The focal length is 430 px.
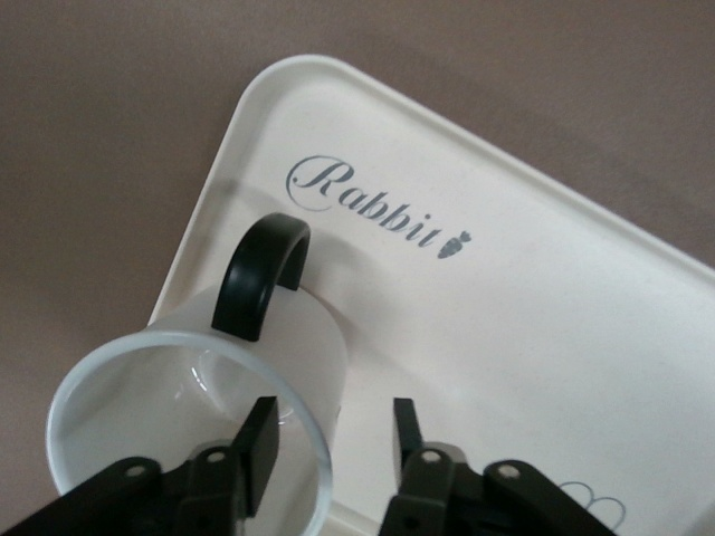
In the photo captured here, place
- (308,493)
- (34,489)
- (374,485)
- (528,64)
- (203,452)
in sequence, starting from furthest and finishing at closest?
(34,489)
(374,485)
(528,64)
(308,493)
(203,452)

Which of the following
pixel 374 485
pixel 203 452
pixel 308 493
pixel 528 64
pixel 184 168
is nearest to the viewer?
pixel 203 452

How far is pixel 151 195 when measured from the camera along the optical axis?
207 mm

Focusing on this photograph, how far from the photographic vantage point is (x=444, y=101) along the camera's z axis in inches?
7.28

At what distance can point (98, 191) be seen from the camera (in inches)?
8.21

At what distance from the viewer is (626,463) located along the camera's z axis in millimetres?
217

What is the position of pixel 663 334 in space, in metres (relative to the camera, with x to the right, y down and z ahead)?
(0.140, 0.029, 0.199)

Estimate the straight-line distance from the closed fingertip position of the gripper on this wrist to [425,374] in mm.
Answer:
66

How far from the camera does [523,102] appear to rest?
182mm

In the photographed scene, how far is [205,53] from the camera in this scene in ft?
0.619

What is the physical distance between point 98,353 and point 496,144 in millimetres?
168

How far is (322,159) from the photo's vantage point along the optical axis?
191 millimetres

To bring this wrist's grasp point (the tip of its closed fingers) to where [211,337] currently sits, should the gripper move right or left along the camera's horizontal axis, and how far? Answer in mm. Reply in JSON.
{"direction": "left", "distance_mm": 35}

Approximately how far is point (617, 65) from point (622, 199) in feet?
0.181

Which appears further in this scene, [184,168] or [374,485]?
[374,485]

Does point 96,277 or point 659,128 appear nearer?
point 659,128

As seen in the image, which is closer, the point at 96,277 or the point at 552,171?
the point at 552,171

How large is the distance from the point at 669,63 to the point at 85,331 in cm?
30.0

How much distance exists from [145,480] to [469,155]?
0.536 feet

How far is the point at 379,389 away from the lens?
218 mm

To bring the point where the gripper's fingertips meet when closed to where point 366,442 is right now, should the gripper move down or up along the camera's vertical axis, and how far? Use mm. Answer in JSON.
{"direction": "down", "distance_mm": 27}

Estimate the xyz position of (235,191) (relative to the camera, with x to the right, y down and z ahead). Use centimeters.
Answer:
(-5.8, -3.7, 19.8)

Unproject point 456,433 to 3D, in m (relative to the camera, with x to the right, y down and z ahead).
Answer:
(0.049, 0.083, 0.221)

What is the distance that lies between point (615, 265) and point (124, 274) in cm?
23.5

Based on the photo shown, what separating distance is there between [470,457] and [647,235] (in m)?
0.136

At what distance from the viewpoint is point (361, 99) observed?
183 millimetres

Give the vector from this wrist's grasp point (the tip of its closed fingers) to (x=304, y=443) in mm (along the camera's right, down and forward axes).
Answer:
(-14, 10, 19)
